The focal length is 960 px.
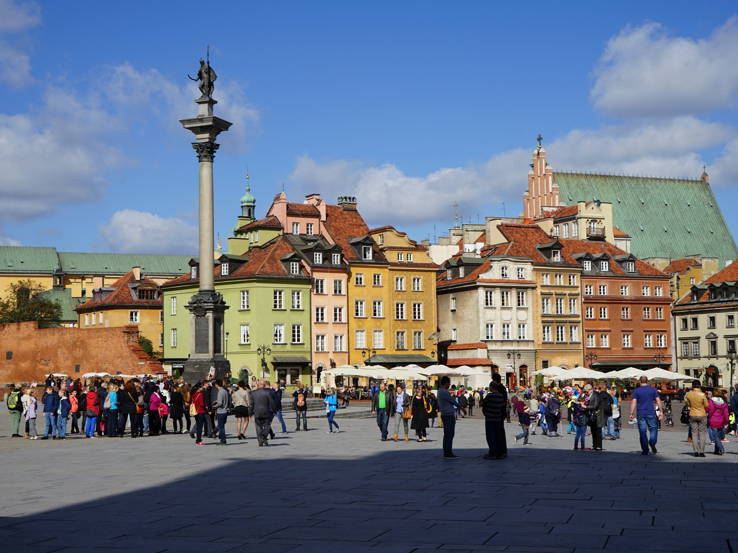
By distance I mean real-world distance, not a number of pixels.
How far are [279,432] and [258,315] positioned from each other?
41742 millimetres

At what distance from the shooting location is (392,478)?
17862 millimetres

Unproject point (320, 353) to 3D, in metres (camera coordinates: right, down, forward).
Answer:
(-3.91, 6.16, 76.92)

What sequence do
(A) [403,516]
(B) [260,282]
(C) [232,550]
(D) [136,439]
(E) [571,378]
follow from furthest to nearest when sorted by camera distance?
(B) [260,282] > (E) [571,378] > (D) [136,439] > (A) [403,516] > (C) [232,550]

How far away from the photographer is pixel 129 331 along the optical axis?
253 feet

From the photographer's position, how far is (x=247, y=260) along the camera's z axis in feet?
257

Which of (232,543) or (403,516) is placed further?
(403,516)

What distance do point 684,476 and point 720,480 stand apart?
704mm

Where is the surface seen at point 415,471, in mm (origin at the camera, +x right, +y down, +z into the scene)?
(916, 3862, 19052)

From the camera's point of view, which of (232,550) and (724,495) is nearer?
(232,550)

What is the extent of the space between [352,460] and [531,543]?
37.9 ft

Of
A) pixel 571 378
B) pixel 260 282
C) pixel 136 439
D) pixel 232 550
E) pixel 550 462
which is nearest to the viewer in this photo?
pixel 232 550

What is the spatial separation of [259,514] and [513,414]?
39.4m

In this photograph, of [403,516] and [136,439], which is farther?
[136,439]

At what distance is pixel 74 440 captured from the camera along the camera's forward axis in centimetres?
2945

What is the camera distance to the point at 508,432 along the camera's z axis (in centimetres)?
3469

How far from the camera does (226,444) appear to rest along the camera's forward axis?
2710cm

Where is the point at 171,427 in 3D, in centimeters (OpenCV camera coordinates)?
(-741, 568, 3611)

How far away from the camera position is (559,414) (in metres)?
31.5

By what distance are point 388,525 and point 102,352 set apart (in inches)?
2745

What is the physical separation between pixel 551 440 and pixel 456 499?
1521 centimetres

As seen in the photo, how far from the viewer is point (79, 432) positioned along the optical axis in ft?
108

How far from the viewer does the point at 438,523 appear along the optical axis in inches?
490
